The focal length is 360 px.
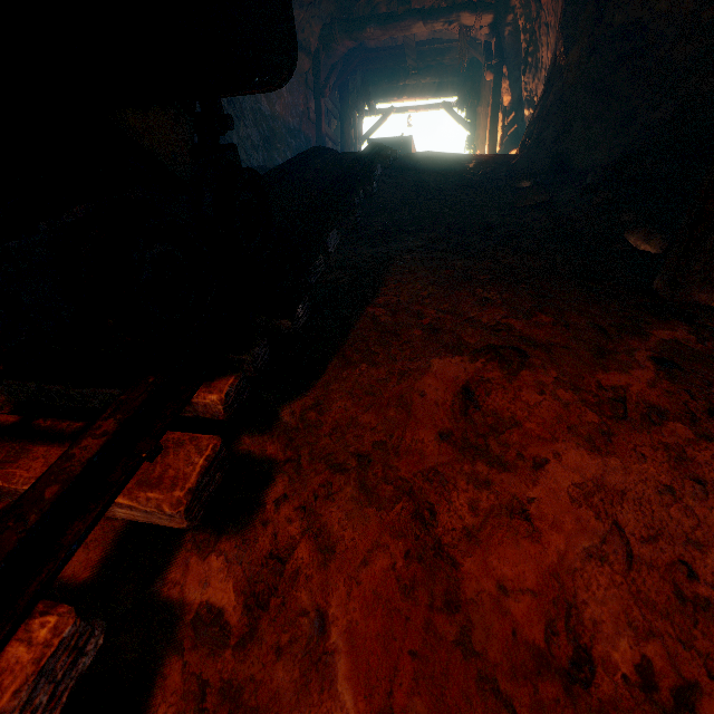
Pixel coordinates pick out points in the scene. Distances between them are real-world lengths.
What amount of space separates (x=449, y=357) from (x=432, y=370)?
0.30ft

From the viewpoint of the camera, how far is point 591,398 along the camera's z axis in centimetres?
113

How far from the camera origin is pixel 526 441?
1054 mm

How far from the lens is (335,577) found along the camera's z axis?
93 cm

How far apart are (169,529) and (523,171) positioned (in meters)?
4.91

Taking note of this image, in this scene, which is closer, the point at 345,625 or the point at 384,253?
the point at 345,625

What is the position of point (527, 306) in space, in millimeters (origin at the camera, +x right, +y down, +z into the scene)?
(726, -216, 1522)

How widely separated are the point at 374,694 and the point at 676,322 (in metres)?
1.64

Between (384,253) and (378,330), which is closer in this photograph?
(378,330)

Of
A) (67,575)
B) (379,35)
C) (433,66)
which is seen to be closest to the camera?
(67,575)

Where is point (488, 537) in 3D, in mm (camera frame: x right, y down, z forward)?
(333, 458, 908)

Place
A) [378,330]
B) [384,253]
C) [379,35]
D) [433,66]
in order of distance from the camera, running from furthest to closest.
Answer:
[433,66]
[379,35]
[384,253]
[378,330]

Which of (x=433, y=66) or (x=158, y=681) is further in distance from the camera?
(x=433, y=66)

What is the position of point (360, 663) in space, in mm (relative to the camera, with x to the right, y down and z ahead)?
(9, 668, 778)

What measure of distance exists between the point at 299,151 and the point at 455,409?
10294 mm

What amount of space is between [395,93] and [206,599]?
15276 mm

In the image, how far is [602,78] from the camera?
3465 millimetres

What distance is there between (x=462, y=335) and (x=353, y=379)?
1.58ft

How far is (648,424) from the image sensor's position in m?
1.04

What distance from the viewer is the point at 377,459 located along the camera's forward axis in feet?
3.74

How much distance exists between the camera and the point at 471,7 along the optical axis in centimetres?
742

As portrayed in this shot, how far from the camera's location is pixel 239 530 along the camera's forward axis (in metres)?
1.02

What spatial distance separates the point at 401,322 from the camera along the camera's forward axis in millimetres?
1633
